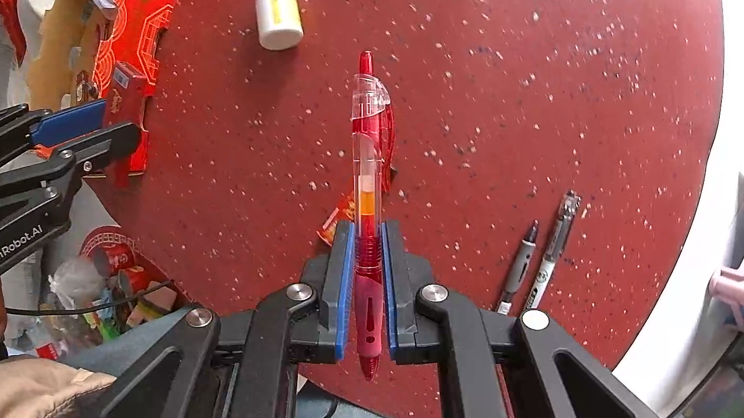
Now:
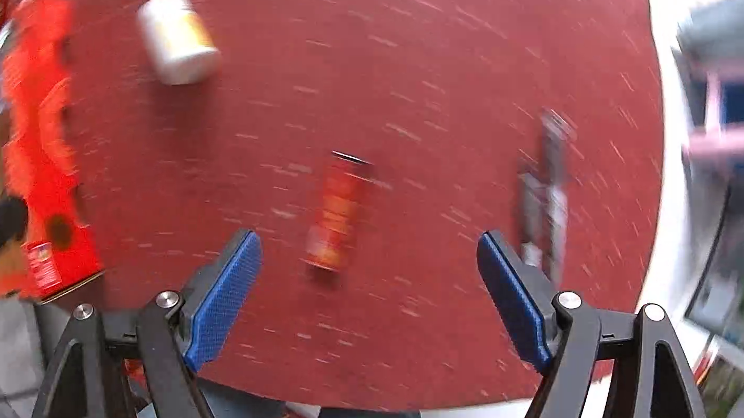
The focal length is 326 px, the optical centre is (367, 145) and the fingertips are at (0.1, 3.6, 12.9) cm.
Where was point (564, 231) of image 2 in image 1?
[539, 299]
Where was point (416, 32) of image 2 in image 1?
[481, 76]
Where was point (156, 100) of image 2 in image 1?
[245, 53]
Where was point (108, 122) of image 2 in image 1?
[198, 55]
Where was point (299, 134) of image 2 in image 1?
[350, 127]
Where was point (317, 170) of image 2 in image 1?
[355, 162]
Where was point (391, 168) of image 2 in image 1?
[413, 183]
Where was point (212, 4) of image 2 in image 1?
out of view
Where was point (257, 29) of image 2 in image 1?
[346, 25]
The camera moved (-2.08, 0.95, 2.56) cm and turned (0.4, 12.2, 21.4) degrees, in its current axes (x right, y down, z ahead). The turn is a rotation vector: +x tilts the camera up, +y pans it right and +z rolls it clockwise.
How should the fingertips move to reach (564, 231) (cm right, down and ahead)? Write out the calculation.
Match in image 1: (539, 299)
Lens distortion: too large to triangulate
Depth by eye ≈ 19.5 cm
Right of the camera ≈ 14.0 cm
Down from the camera ≈ 6.1 cm
Offset = (right, down, depth) − fingertips = (14.0, 6.1, 19.5) − (0.1, 3.6, 12.9) = (13.9, 2.5, 6.6) cm
If I closed now, would that point be between the fingertips? no
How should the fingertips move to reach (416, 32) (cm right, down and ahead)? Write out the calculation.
Match in image 1: (481, 76)
Lens distortion: small
With the camera's turn undone = (481, 76) rotated by (-0.4, -12.2, -21.4) degrees = (378, 58)
Disparity in x = 378 − 416 = -38 px
Pixels from centre = 378 − 367 = 11 px
Depth = (focal length × move right − pixels from centre × move ahead) / disparity = (326 × (-2.08) − 11 × 2.56) / (-38) = (-678.08 − 28.16) / (-38) = -706.24 / (-38) = 18.6 cm
Right of the camera ≈ 3.0 cm
Down from the camera ≈ -6.8 cm
Offset = (right, down, depth) − fingertips = (3.0, -6.8, 18.6) − (0.1, 3.6, 12.9) = (2.9, -10.4, 5.7) cm
If I closed now, would that point be between the fingertips? no
